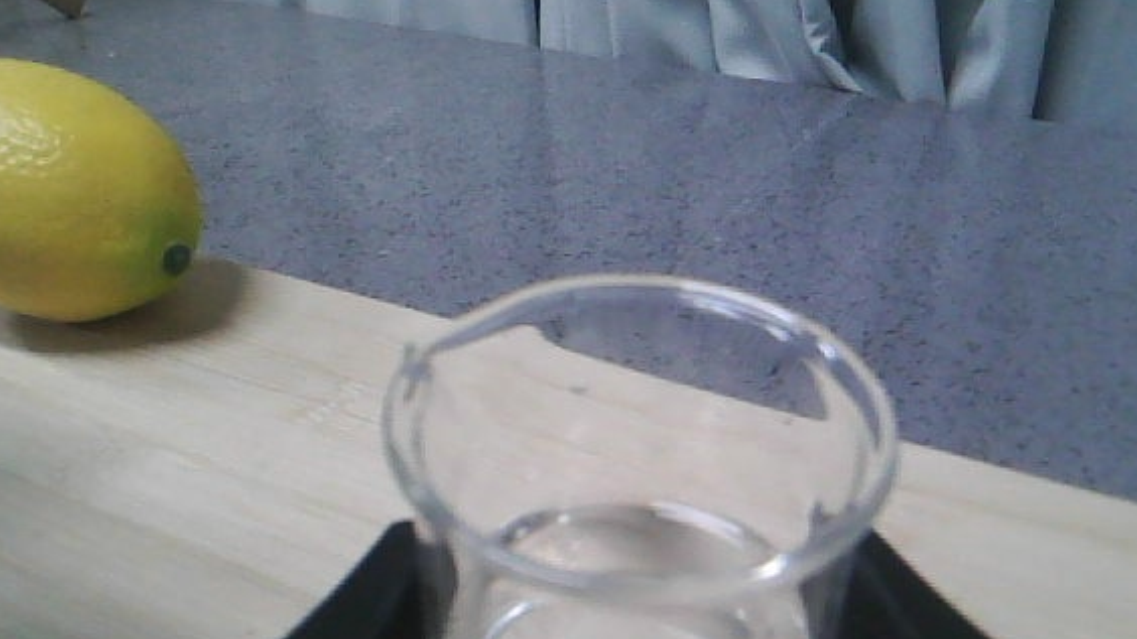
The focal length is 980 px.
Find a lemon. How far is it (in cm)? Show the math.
Position in the image: (93, 212)
Endpoints: (92, 81), (92, 317)
Size in the image = 317 - 81 = 236 px
Actual size: about 6.0 cm
Distance from the camera = focal length * actual size / size in the image = 980 * 6.0 / 236 = 24.9 cm
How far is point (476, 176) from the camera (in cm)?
41.6
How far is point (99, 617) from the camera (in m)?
0.180
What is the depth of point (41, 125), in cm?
23.8
